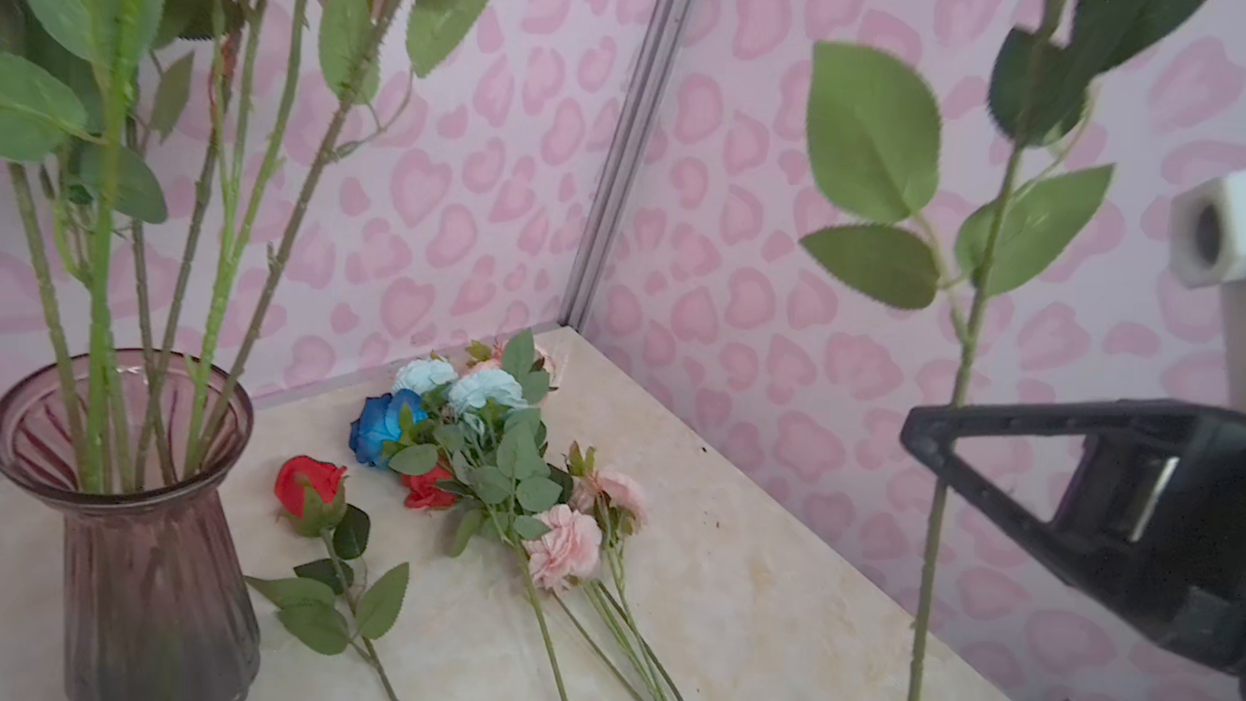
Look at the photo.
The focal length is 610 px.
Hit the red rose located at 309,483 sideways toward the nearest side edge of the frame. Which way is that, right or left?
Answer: Left.
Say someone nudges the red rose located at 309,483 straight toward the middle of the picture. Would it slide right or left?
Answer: Right.
